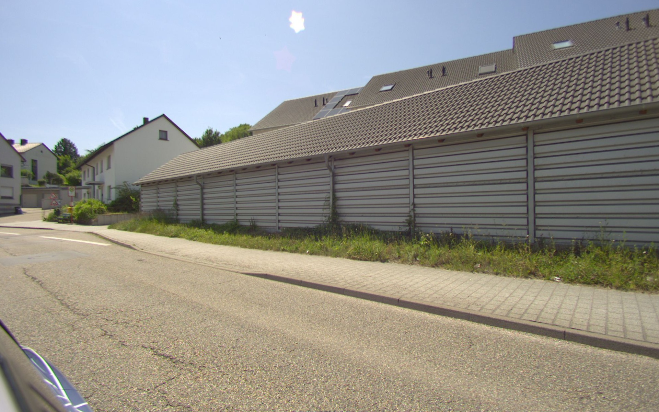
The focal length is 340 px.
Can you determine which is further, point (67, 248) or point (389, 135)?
point (67, 248)

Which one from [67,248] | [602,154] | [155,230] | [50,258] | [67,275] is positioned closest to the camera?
[602,154]

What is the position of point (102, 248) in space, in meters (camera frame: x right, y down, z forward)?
(-8.41, 1.61, 12.98)

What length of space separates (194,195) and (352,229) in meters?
10.0

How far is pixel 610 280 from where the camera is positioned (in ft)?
17.8

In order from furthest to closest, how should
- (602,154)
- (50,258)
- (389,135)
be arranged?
(50,258), (389,135), (602,154)

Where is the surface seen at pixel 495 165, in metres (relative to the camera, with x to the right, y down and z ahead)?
(3.87, -0.87, 7.73)

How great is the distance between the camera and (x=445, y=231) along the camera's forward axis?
842 centimetres

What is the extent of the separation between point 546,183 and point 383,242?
12.5 ft

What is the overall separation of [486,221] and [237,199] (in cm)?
992

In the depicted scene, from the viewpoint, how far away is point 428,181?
878cm

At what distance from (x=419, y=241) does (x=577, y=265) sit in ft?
10.2

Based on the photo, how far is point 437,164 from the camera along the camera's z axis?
28.5 feet

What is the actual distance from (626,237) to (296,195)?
879 cm

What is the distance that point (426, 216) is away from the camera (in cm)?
887

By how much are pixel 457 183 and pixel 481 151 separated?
2.96ft

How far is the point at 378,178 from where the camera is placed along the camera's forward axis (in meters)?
9.85

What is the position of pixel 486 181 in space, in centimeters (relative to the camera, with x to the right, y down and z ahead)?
(375, -53, 793)

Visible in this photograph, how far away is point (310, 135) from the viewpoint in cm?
1344

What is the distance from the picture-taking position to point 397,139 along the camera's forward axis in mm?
9123

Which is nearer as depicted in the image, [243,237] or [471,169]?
[471,169]

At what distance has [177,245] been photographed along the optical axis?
42.7 feet

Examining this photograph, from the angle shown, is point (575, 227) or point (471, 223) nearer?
point (575, 227)
